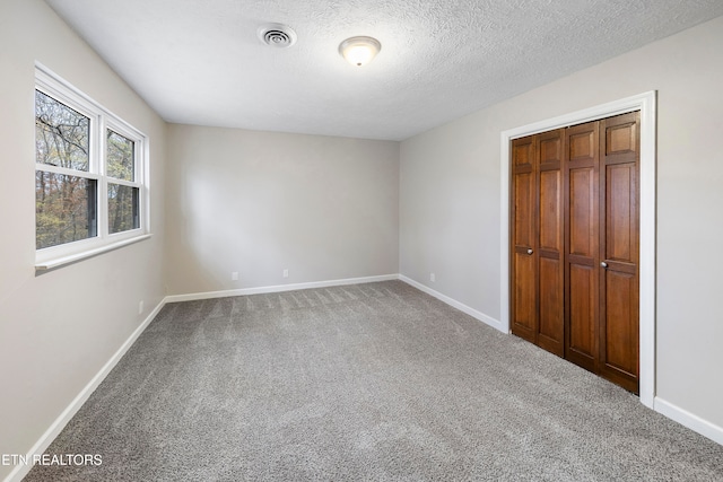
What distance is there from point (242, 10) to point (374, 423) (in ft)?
8.50

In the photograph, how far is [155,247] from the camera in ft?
13.0

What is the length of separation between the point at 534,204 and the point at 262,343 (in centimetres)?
301

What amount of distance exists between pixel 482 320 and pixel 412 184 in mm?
2475

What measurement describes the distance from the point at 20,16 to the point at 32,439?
2.15m

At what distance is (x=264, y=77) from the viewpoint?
2.80m

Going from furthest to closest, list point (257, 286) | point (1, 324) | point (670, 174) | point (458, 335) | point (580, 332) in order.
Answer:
point (257, 286)
point (458, 335)
point (580, 332)
point (670, 174)
point (1, 324)

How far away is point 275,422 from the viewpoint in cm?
201

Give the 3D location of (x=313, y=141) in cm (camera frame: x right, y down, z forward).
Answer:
(-77, -159, 514)

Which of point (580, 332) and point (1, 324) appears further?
point (580, 332)

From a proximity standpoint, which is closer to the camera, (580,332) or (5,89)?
(5,89)

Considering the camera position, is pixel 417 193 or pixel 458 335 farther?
pixel 417 193

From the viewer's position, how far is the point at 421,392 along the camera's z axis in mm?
2354

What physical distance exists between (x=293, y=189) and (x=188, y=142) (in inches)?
61.6

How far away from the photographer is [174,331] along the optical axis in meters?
3.46

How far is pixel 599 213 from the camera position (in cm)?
256

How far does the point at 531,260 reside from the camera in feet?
10.6

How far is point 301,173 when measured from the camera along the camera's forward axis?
5.09m

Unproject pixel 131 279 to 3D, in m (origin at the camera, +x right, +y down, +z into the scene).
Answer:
(-2.24, 0.37, 3.13)

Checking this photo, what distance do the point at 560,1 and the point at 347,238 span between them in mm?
4149

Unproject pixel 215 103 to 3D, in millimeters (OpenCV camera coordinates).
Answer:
(-1604, -1511, 3516)

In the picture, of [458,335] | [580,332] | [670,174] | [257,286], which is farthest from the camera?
[257,286]

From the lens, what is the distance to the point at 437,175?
15.0 ft
